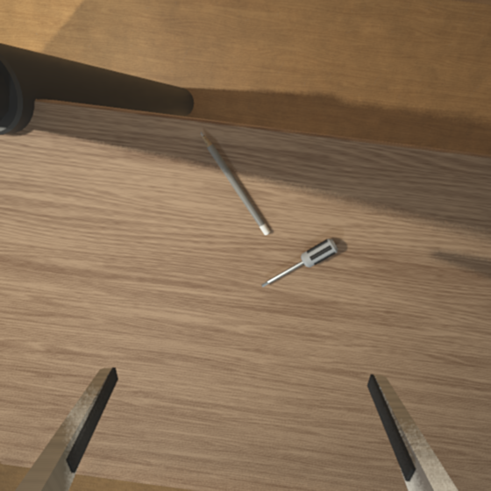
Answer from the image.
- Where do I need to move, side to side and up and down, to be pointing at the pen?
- Left 1.2 cm and up 1.5 cm
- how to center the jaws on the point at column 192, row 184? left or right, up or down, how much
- Left 6.3 cm and up 1.3 cm
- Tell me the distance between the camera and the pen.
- 33.4 cm
